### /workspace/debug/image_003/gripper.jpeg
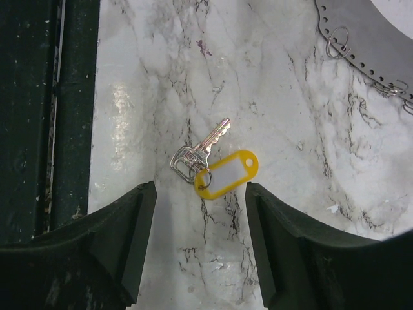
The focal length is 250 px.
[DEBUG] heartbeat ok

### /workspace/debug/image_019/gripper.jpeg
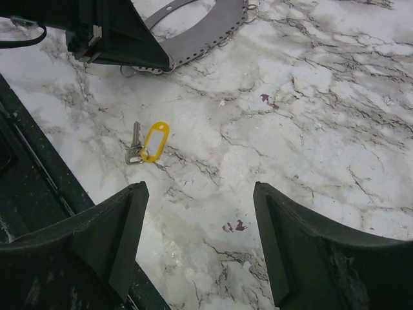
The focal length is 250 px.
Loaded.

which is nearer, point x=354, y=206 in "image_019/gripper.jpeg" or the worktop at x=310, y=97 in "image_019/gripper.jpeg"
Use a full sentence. Weighing point x=354, y=206 in "image_019/gripper.jpeg" against the worktop at x=310, y=97 in "image_019/gripper.jpeg" for camera distance, the nearer is point x=354, y=206 in "image_019/gripper.jpeg".
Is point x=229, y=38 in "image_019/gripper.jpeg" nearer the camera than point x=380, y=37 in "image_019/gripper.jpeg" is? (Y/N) N
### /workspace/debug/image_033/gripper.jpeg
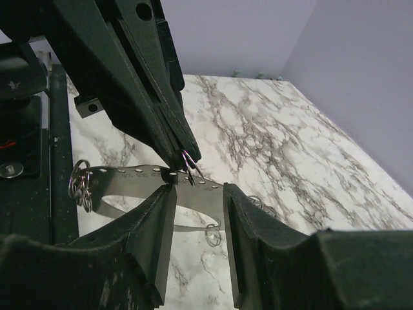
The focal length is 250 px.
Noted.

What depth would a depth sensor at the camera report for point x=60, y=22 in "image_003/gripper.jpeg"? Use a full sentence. The estimated depth of point x=60, y=22 in "image_003/gripper.jpeg" from the camera is 0.184 meters.
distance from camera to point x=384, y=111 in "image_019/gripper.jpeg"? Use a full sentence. Along the camera's viewing axis, point x=384, y=111 in "image_019/gripper.jpeg" is 0.234 meters out.
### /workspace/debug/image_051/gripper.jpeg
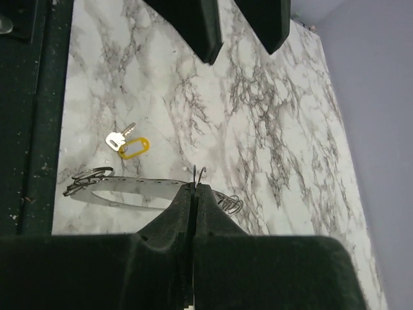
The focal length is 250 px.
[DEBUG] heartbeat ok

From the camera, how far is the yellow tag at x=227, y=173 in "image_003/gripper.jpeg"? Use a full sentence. As far as I can tell, the yellow tag at x=227, y=173 in "image_003/gripper.jpeg" is 0.177 meters from the camera.
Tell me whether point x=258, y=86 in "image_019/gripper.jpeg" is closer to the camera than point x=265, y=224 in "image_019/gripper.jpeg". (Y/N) N
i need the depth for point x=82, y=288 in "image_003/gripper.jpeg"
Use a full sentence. Point x=82, y=288 in "image_003/gripper.jpeg" appears at a camera distance of 0.067 meters.
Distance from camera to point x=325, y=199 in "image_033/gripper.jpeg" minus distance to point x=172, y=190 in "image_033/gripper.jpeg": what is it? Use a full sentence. The depth of point x=325, y=199 in "image_033/gripper.jpeg" minus the depth of point x=172, y=190 in "image_033/gripper.jpeg" comes out to 0.367 meters.
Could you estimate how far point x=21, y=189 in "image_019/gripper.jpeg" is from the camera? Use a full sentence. The distance from the camera to point x=21, y=189 in "image_019/gripper.jpeg" is 0.302 meters.
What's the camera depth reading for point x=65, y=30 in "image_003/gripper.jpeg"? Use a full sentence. The range from the camera to point x=65, y=30 in "image_003/gripper.jpeg" is 0.186 meters.
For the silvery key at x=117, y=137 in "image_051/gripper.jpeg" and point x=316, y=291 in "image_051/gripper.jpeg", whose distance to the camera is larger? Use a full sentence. In terms of distance to the camera, between the silvery key at x=117, y=137 in "image_051/gripper.jpeg" and point x=316, y=291 in "image_051/gripper.jpeg" the larger belongs to the silvery key at x=117, y=137 in "image_051/gripper.jpeg".
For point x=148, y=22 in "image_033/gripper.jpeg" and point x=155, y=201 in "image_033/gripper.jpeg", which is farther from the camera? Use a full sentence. Looking at point x=148, y=22 in "image_033/gripper.jpeg" and point x=155, y=201 in "image_033/gripper.jpeg", the one further back is point x=148, y=22 in "image_033/gripper.jpeg".
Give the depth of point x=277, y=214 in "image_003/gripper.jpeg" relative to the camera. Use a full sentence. Seen from the camera, point x=277, y=214 in "image_003/gripper.jpeg" lies at a depth of 0.092 meters.
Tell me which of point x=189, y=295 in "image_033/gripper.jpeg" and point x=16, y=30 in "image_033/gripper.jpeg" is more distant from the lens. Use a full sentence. Out of point x=189, y=295 in "image_033/gripper.jpeg" and point x=16, y=30 in "image_033/gripper.jpeg", the one further from the camera is point x=189, y=295 in "image_033/gripper.jpeg".
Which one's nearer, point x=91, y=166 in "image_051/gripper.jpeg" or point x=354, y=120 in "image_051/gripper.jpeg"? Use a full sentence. Between point x=354, y=120 in "image_051/gripper.jpeg" and point x=91, y=166 in "image_051/gripper.jpeg", the nearer to the camera turns out to be point x=91, y=166 in "image_051/gripper.jpeg".
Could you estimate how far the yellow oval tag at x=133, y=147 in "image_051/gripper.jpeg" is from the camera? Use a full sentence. The scene depth at the yellow oval tag at x=133, y=147 in "image_051/gripper.jpeg" is 0.364 meters.
